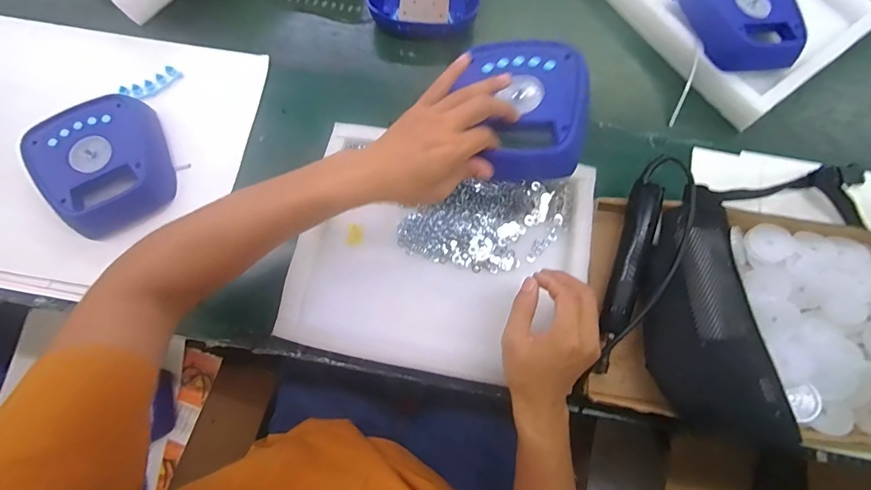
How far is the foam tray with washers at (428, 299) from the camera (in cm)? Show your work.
Edge pixels: (285, 275), (587, 275)
Real size ≈ 38.5 cm
Apparent size = 587 - 285 = 302 px
Focal length ≈ 410 px
Depth = focal length · real size / apparent size = 410 · 38.5 / 302 = 52.3 cm
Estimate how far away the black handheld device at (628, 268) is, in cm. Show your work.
Edge pixels: (650, 182), (612, 338)
Real size ≈ 20.2 cm
Apparent size = √((650 - 612)² + (338 - 182)²) = 161 px
Depth = focal length · real size / apparent size = 410 · 20.2 / 161 = 51.4 cm
